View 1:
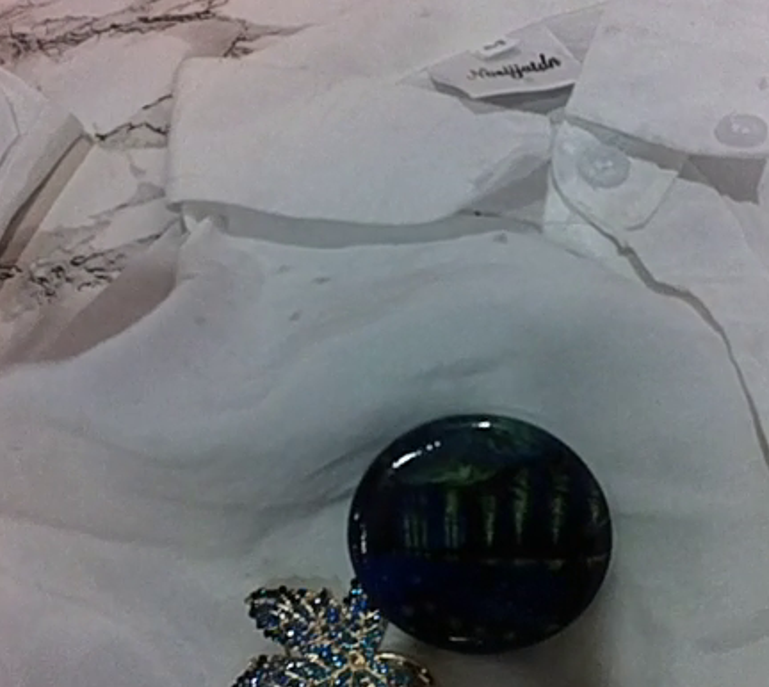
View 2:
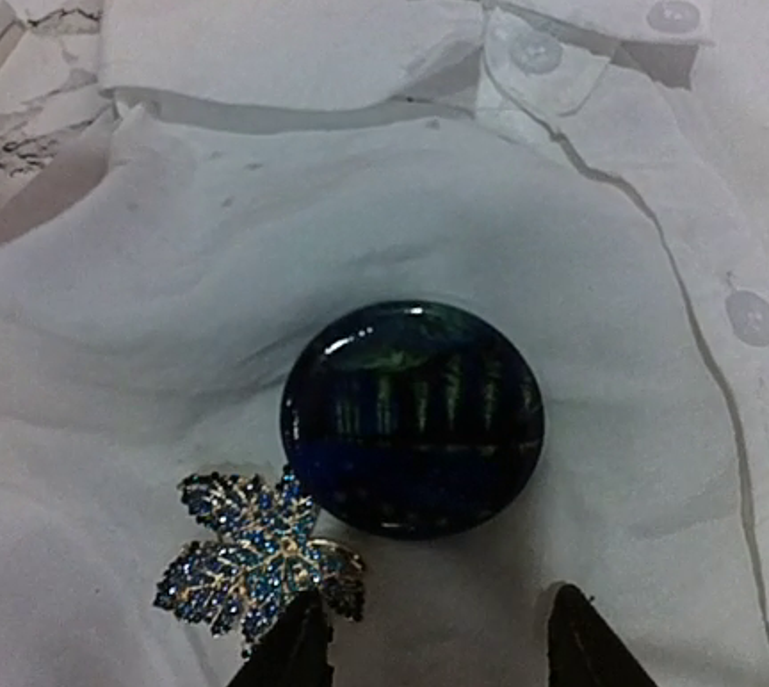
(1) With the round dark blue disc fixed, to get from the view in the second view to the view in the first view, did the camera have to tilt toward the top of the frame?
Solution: yes
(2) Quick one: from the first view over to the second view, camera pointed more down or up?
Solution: down
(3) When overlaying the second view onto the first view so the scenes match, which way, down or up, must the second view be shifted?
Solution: down
